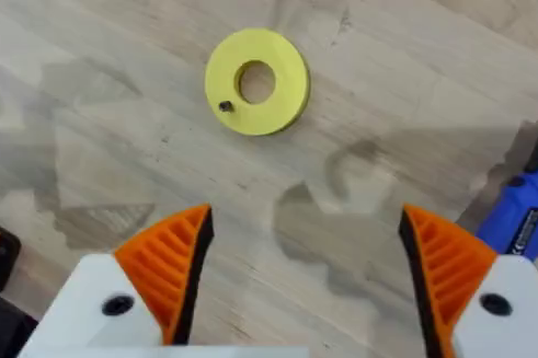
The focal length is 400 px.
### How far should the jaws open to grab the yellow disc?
Just about 90 millimetres.

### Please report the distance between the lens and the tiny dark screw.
Somewhere near 341 millimetres.

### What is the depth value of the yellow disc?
The depth is 354 millimetres.

